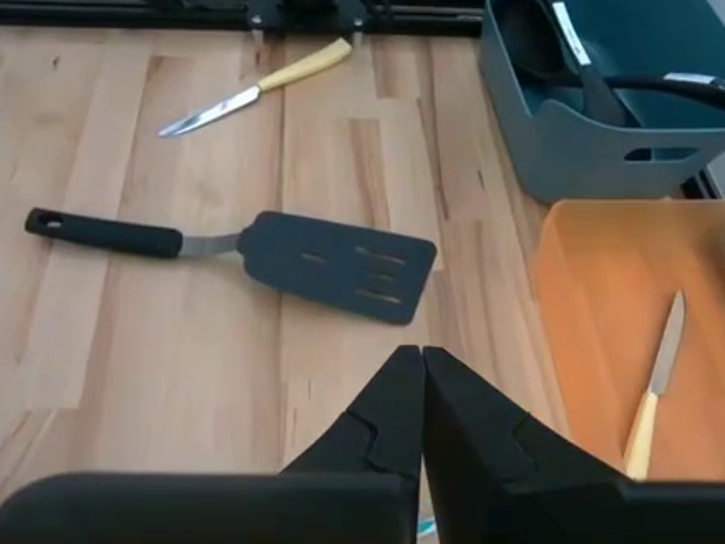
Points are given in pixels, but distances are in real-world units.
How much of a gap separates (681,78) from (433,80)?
23.6cm

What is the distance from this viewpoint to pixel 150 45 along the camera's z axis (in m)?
0.565

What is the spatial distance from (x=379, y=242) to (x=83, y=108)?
0.313m

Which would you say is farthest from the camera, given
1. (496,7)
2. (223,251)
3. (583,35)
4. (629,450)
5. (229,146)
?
(583,35)

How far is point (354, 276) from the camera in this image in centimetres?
43.1

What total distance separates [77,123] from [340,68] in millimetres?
262

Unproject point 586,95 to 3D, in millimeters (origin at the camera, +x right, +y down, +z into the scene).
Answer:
(196, -154, 464)

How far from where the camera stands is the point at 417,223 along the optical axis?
47.4 cm

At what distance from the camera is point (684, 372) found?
1.369 ft

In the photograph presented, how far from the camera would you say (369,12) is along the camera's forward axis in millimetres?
584

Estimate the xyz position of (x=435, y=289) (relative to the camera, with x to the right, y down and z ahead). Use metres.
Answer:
(0.060, 0.014, 0.441)

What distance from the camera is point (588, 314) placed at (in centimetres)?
43.8

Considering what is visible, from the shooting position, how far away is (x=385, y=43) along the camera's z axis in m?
0.594

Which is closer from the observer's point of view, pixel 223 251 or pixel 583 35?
pixel 223 251

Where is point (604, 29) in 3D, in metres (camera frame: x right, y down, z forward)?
(0.269, -0.269, 0.588)

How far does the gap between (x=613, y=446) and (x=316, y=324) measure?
0.235m

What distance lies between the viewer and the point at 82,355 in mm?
393

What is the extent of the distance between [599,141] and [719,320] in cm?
19.2

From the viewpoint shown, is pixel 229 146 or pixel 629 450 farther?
pixel 229 146

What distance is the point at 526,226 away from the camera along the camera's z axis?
1.576 feet

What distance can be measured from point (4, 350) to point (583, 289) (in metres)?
0.451

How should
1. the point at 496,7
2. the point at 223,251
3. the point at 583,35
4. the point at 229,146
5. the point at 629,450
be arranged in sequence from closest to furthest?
1. the point at 629,450
2. the point at 223,251
3. the point at 229,146
4. the point at 496,7
5. the point at 583,35
